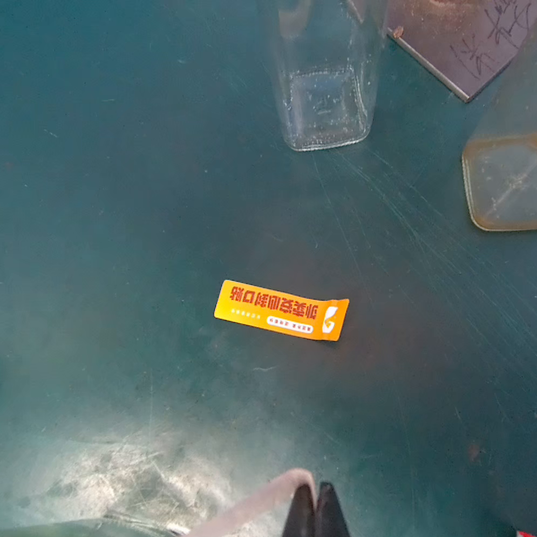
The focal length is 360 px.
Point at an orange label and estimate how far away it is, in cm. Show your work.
Pixel: (286, 313)
Edges: (218, 301), (343, 321)
Span in pixels = sqrt((343 - 218)**2 + (321 - 301)**2) = 127 px
Real span ~ 7.2 cm
Distance from the camera = focal length * real span / span in pixels = 360 * 7.2 / 127 = 20.4 cm
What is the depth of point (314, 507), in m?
0.084
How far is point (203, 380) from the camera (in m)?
0.200
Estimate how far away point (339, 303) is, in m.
0.201
